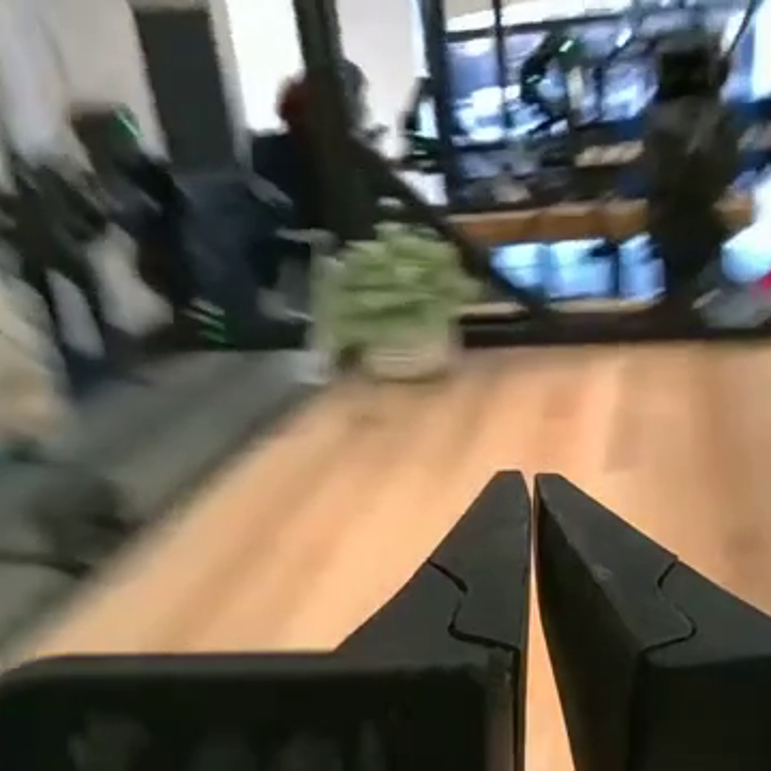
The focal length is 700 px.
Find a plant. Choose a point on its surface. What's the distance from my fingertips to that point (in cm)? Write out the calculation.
Where the fingertips would meet: at (546, 502), depth ≈ 10.9 cm
Plant: at (392, 290), depth ≈ 64.2 cm
Forward = object depth − fingertip depth = 64.2 − 10.9 = 53.3 cm
Right of the fingertips ≈ -8.8 cm
Down from the fingertips ≈ -10.3 cm
Straight-line distance = √(forward² + right² + down²) = √(53.3² + (-8.8)² + (-10.3)²) = 55.0 cm
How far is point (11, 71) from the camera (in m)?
2.72
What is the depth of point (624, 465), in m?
0.50
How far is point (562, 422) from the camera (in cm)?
57.5
